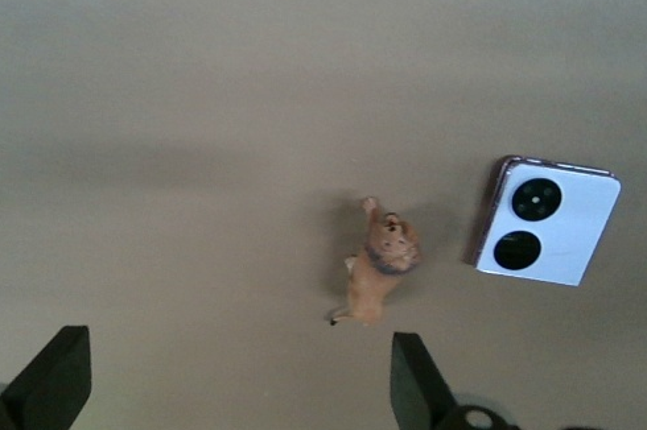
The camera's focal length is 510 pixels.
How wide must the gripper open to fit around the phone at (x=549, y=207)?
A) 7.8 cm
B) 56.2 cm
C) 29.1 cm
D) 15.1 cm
A)
